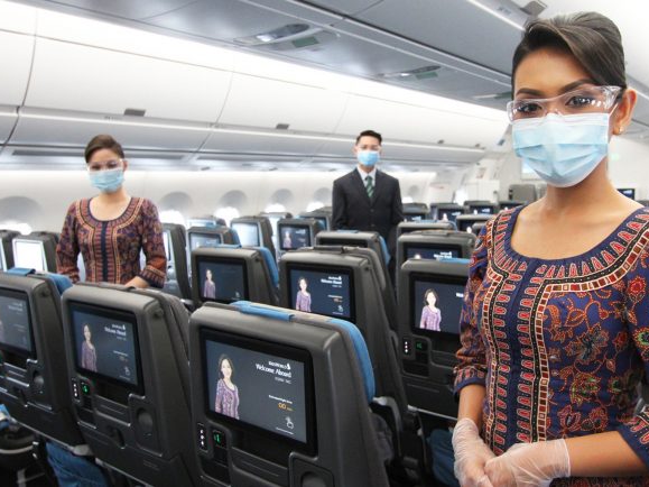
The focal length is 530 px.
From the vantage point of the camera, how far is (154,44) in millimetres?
5382

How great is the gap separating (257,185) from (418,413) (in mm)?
7607

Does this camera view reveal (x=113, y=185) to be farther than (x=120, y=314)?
Yes

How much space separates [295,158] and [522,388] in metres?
7.77

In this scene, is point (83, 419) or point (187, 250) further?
point (187, 250)

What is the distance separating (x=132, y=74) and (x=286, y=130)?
2642mm

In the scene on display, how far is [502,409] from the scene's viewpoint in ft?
3.95

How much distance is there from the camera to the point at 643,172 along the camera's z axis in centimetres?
1566

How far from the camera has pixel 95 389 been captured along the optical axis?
7.05 feet

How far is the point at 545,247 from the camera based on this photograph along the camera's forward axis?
3.80 feet

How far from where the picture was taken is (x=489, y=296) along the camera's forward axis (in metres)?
1.19

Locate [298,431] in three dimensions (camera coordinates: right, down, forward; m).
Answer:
(-0.07, 0.53, 1.49)

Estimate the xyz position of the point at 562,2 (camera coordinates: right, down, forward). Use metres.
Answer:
(1.28, -1.30, 2.79)

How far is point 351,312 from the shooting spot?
2.65 meters

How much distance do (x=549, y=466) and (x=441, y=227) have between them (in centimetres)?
387

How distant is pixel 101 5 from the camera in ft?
9.73

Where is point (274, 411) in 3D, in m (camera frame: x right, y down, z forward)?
(-0.15, 0.49, 1.56)

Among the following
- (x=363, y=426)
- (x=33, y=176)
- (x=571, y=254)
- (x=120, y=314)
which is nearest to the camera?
(x=571, y=254)

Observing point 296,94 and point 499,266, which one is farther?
point 296,94

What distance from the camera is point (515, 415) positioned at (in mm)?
1172

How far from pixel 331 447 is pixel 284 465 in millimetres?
254

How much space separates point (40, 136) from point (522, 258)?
5.19 meters

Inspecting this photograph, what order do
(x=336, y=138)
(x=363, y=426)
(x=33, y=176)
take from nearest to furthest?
1. (x=363, y=426)
2. (x=33, y=176)
3. (x=336, y=138)
